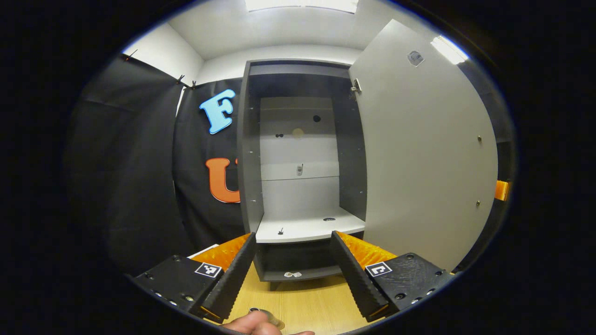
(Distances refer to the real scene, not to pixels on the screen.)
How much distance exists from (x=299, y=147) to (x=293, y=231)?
0.386m

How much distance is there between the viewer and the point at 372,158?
35.3 cm

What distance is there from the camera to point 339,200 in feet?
2.078

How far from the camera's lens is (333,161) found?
0.633 metres

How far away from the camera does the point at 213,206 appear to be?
2.430 ft

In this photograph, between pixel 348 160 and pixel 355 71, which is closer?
pixel 355 71

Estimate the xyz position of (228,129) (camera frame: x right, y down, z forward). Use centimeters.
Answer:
(-40.0, -27.6, 79.8)

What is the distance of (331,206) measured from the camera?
630mm

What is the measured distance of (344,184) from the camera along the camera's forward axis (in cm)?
57.9

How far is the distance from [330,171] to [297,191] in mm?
173

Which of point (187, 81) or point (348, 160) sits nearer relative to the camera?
point (348, 160)

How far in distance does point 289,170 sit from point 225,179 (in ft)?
1.313

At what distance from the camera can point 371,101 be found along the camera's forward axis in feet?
1.031

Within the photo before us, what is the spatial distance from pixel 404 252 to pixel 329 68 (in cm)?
62.6

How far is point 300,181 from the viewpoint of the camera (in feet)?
2.029

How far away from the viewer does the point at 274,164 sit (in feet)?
2.004

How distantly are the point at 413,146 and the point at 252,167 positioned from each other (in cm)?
41.4

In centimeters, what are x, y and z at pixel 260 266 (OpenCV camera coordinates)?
(-10.9, 34.0, 36.2)

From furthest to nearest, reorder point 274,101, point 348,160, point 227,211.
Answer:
point 227,211 > point 274,101 > point 348,160

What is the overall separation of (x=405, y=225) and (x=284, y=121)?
2.001 ft

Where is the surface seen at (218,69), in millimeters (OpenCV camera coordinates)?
(-639, -943, 839)

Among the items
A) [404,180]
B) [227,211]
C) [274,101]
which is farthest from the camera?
[227,211]

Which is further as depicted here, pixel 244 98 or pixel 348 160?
pixel 348 160
